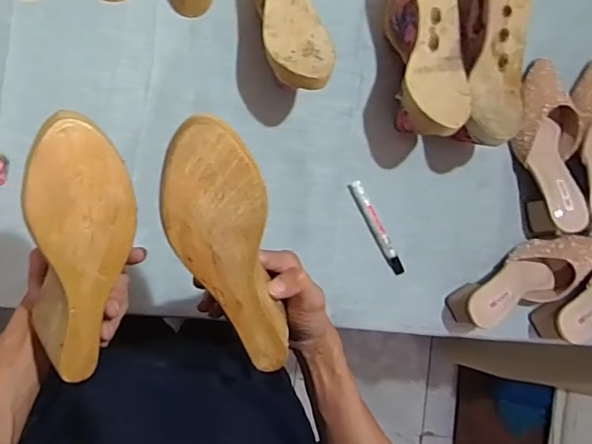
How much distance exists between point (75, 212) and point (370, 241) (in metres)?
0.504

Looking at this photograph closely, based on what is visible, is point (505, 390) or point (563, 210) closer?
point (563, 210)

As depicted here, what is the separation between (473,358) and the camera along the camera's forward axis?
163.9 cm

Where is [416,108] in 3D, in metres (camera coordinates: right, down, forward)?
(0.147, -0.141, 0.672)

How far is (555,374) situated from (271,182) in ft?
4.076

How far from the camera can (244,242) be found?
15.74 inches

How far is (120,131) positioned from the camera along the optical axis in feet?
2.293

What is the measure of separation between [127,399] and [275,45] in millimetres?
460

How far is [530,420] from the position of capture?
1640 mm

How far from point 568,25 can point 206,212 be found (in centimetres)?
77.2

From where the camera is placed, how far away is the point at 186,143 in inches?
14.59

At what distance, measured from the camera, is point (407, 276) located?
2.622 ft

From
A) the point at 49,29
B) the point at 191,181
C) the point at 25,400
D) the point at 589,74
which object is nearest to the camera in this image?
the point at 191,181

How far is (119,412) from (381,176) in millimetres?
542

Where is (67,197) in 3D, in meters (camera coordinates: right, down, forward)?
(-0.163, -0.018, 0.352)

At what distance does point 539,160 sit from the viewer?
814mm

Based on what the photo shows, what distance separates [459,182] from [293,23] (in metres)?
0.353

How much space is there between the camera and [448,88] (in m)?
0.703

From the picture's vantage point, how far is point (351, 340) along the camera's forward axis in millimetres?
1581

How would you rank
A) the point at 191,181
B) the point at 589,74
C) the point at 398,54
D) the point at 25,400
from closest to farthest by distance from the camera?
the point at 191,181 → the point at 25,400 → the point at 398,54 → the point at 589,74

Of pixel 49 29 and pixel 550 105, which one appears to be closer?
pixel 49 29

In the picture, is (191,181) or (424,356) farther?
(424,356)

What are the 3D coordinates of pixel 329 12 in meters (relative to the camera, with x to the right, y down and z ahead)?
(0.046, -0.313, 0.799)
